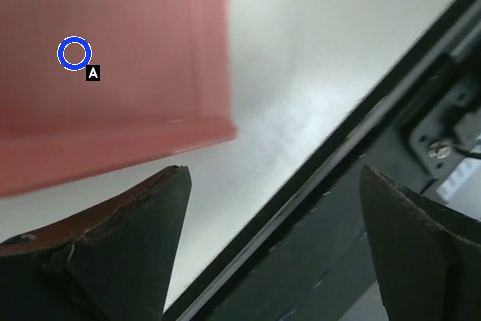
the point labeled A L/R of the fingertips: left
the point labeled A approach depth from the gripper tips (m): 0.03
